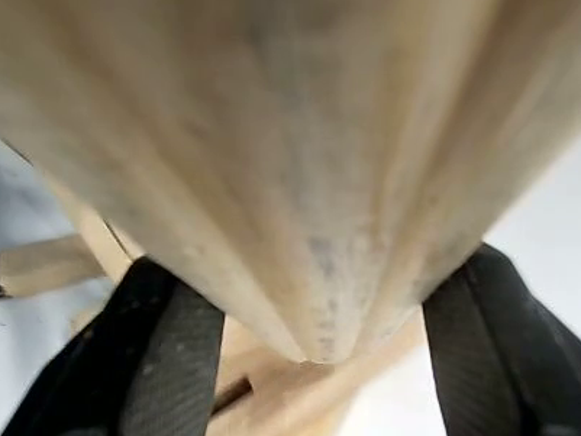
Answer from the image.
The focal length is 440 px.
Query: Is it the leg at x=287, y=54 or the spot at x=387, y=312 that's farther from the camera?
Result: The spot at x=387, y=312.
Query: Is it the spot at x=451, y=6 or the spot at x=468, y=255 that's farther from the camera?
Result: The spot at x=468, y=255.
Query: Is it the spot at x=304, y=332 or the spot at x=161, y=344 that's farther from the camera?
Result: The spot at x=304, y=332.
